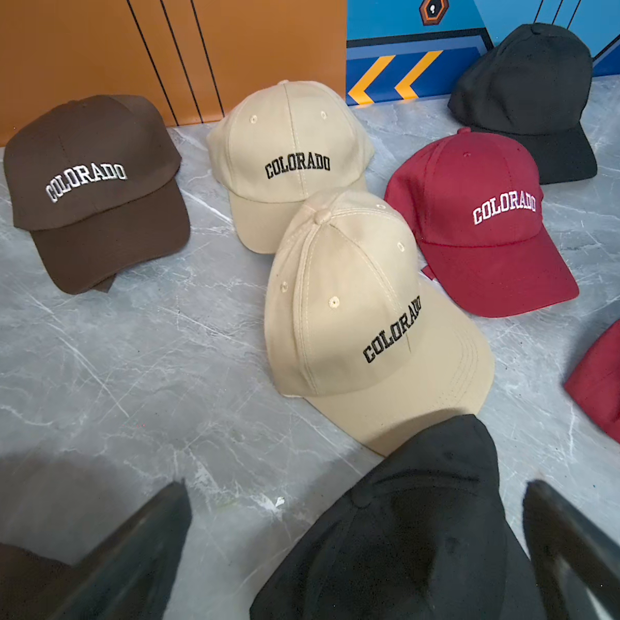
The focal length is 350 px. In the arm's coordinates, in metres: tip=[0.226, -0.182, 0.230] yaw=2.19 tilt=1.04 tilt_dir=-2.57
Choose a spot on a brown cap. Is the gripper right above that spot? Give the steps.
Brown cap: pixel (92, 162)
Where the gripper would land: (340, 525)
Error right in the image ≈ -0.270 m
Error up in the image ≈ 0.307 m
Image right, in the arm's axes = (cos(yaw), sin(yaw)) = (cos(2.19), sin(2.19)) = (-0.580, 0.814)
Image up, in the arm's axes = (-sin(yaw), cos(yaw)) = (-0.814, -0.580)
Move = error right * image right + error up * image up = -0.270 * (-0.580, 0.814) + 0.307 * (-0.814, -0.580) = (-0.093, -0.398) m
Goal = tip + move = (0.226, -0.182) + (-0.093, -0.398) = (0.133, -0.580) m
Length of the move = sqrt((-0.093)^2 + (-0.398)^2) = 0.409 m
Lined up (within 0.02 m)? 0.409 >= 0.02, so no
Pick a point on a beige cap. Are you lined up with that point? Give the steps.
Beige cap: pixel (288, 147)
Where the gripper would land: (340, 525)
Error right in the image ≈ -0.070 m
Error up in the image ≈ 0.347 m
Image right, in the arm's axes = (cos(yaw), sin(yaw)) = (cos(2.19), sin(2.19)) = (-0.580, 0.814)
Image up, in the arm's axes = (-sin(yaw), cos(yaw)) = (-0.814, -0.580)
Move = error right * image right + error up * image up = -0.070 * (-0.580, 0.814) + 0.347 * (-0.814, -0.580) = (-0.242, -0.258) m
Goal = tip + move = (0.226, -0.182) + (-0.242, -0.258) = (-0.016, -0.440) m
Length of the move = sqrt((-0.242)^2 + (-0.258)^2) = 0.354 m
Lined up (within 0.02 m)? 0.354 >= 0.02, so no
